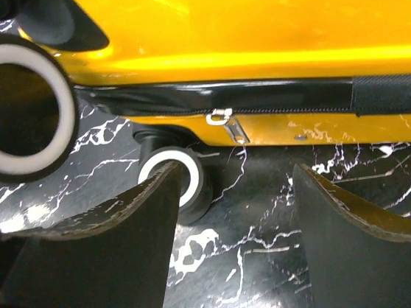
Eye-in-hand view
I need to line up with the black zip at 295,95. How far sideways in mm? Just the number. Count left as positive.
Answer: -29
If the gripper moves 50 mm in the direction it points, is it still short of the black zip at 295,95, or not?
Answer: no
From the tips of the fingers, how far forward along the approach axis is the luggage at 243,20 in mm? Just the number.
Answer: 23
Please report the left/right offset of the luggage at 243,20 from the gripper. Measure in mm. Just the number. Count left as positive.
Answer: -4
